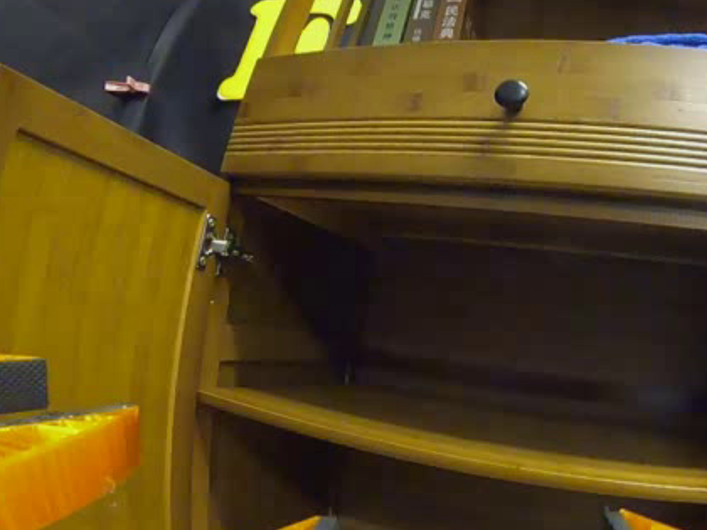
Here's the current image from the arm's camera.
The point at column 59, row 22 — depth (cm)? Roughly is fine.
Around 86 cm.
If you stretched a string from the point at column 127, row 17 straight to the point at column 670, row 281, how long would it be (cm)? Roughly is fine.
approx 121 cm
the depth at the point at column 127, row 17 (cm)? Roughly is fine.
Roughly 101 cm.
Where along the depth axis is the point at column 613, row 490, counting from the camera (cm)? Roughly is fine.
That's 33 cm.
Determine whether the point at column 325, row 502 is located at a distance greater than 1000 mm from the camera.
nope
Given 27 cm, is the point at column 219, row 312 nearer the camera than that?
nope
